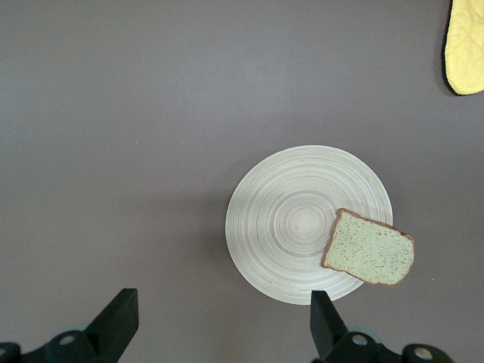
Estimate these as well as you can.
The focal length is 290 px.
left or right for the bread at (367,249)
right
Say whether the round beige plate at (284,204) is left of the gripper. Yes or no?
no
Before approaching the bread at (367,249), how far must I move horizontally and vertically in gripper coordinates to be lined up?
Go 22.5 cm to the right and 8.1 cm down.
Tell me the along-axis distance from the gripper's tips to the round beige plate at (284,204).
Close to 37.7 cm.
